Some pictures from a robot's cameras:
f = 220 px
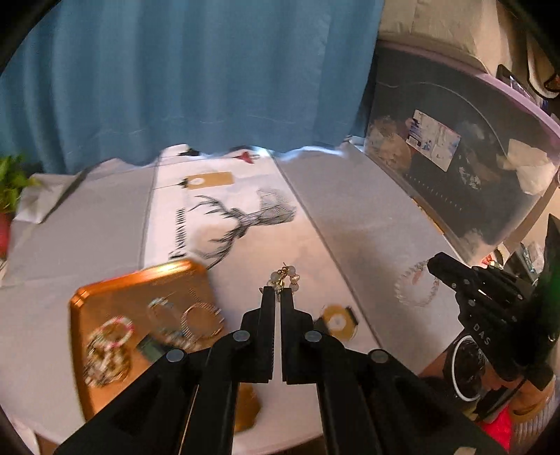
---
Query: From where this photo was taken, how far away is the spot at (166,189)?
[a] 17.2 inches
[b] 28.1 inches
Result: a
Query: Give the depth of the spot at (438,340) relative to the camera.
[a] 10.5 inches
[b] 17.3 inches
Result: a
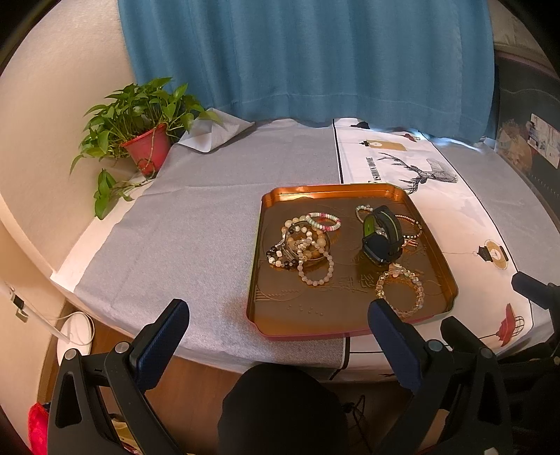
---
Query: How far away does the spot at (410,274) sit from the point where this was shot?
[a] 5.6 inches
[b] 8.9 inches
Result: b
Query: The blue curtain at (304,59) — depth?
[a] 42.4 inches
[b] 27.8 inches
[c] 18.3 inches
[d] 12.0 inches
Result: c
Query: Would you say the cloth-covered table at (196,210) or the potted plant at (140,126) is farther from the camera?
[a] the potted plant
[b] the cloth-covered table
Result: a
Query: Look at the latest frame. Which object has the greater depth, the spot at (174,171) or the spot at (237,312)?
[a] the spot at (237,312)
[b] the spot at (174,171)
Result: b
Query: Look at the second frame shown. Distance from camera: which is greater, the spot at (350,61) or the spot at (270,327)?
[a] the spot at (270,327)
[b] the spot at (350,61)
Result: b
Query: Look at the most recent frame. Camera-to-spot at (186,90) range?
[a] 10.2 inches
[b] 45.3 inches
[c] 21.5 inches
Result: c
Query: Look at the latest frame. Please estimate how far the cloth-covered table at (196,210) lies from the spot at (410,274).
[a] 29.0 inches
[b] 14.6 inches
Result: b
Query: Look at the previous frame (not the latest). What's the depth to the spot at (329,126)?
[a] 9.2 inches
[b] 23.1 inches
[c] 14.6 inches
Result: b
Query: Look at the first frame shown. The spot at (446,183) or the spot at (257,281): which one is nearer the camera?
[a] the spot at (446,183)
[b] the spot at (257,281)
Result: b
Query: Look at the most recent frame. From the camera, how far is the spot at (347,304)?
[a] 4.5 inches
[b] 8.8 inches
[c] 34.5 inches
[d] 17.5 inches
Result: b
